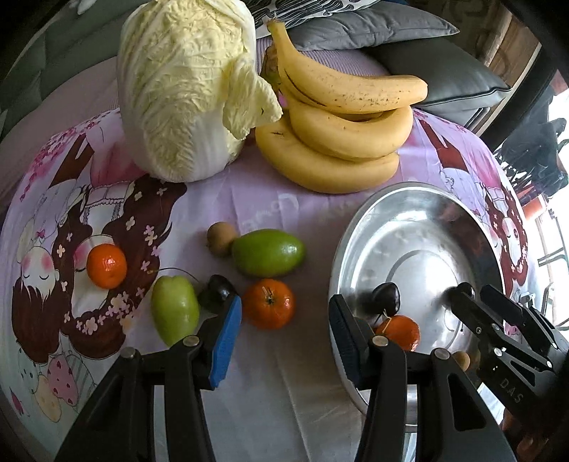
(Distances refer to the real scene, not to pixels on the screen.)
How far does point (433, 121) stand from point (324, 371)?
0.453 meters

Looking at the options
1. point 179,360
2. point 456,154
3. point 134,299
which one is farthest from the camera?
point 456,154

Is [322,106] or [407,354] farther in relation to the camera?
[322,106]

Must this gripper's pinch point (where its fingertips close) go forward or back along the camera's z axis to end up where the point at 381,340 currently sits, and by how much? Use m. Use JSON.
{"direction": "back", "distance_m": 0.056}

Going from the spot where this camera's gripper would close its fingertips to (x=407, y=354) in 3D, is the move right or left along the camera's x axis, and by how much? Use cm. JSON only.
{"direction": "right", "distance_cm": 4.9}

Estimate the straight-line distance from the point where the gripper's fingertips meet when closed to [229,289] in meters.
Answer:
0.045

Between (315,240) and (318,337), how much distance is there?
8.2 centimetres

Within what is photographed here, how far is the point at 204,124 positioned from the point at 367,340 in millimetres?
153

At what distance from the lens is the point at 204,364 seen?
6.8 centimetres

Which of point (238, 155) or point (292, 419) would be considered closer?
point (292, 419)

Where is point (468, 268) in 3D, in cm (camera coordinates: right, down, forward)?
(22.1, 2.9, 19.1)

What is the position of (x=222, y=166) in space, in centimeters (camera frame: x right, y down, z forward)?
(-5.5, -7.0, 18.2)

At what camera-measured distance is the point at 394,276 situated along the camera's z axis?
18.4cm

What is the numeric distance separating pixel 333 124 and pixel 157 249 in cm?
18.5

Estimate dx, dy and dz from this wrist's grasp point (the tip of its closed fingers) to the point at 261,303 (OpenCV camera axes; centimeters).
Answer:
(-1.4, 0.4, 1.0)

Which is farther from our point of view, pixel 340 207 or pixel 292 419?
pixel 340 207

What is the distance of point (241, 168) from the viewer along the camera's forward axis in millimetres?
204

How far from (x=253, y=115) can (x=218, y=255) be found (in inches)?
4.16

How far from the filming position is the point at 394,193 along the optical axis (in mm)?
177

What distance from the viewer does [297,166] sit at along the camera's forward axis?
17.9 centimetres

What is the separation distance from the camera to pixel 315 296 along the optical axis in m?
0.171

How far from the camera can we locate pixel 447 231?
0.202 meters

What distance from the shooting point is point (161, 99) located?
95 millimetres

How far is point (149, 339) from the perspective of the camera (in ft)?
0.475

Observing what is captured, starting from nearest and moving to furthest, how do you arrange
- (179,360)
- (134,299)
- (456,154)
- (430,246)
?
(179,360) < (134,299) < (430,246) < (456,154)

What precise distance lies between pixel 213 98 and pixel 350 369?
6.29 inches

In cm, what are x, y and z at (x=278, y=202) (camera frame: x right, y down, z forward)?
(-0.4, -3.8, 19.4)
